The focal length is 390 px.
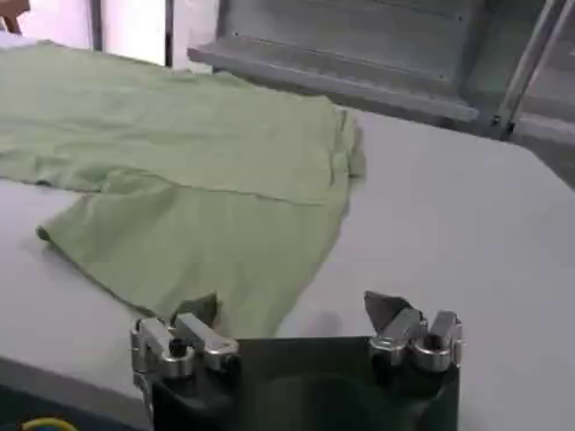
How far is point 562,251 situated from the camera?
0.368 meters

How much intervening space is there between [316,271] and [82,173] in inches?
8.63

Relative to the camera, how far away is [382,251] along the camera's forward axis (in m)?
0.312

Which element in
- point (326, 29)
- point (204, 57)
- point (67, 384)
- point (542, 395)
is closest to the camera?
point (67, 384)

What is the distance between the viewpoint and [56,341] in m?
0.190

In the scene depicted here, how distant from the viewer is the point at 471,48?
137.1 centimetres

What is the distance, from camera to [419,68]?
1.450m

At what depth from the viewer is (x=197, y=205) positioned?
32.0 cm

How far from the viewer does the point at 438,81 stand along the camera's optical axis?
1439 millimetres

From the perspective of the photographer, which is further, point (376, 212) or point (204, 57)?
point (204, 57)

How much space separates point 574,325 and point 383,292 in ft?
0.460

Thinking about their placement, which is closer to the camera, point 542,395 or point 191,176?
point 542,395

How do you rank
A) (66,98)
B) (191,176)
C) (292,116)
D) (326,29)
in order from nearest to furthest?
(191,176) < (66,98) < (292,116) < (326,29)

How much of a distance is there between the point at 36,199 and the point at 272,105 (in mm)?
386

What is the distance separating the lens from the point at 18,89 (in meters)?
0.476

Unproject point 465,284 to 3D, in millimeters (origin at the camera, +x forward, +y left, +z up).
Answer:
(294, -135, -52)

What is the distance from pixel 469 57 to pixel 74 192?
1453 millimetres

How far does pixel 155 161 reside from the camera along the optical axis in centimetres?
37.5

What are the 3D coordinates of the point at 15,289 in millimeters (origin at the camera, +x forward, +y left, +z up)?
(213, 152, -42)

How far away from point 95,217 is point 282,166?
199mm

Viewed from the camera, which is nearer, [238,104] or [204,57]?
[238,104]

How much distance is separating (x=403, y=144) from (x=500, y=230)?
8.46 inches

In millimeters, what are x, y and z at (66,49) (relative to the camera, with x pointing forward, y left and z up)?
(684, 394, 294)
